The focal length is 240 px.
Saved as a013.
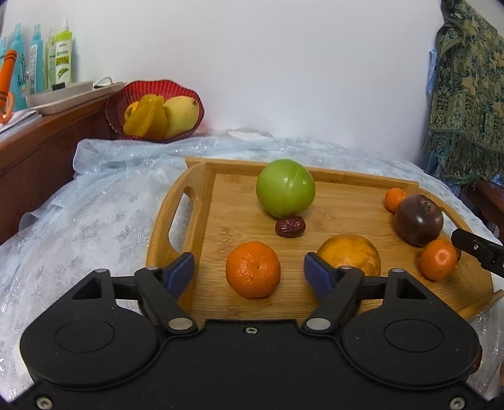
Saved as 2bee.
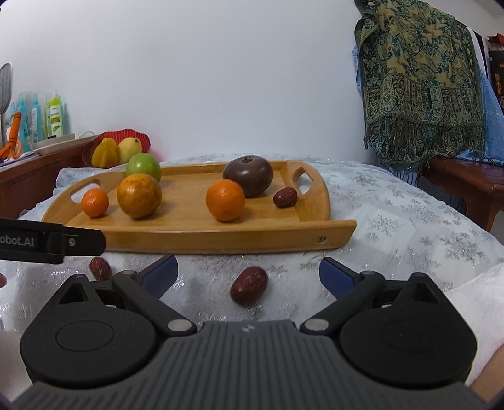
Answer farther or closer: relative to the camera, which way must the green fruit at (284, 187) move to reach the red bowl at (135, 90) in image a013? farther
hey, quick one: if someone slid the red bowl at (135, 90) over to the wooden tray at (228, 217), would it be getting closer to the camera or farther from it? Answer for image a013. closer
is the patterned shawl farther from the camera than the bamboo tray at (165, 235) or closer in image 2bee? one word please farther
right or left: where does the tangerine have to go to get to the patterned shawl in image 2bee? right
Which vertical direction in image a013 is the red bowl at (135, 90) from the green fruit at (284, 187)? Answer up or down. up
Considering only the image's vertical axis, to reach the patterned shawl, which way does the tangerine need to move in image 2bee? up
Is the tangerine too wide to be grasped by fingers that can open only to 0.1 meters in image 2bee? nope
